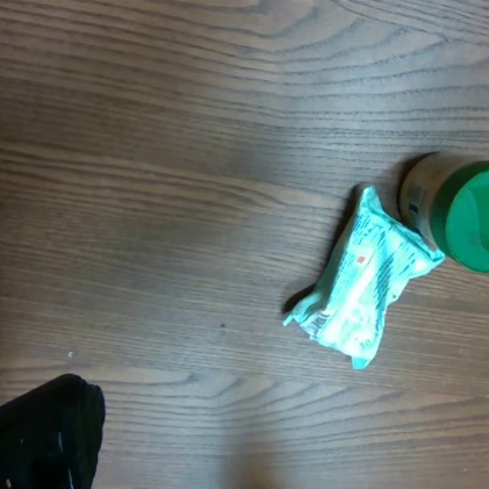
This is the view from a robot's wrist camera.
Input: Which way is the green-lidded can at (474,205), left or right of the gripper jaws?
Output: Looks like right.
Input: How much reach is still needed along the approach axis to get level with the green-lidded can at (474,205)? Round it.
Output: I'd say 17 centimetres.
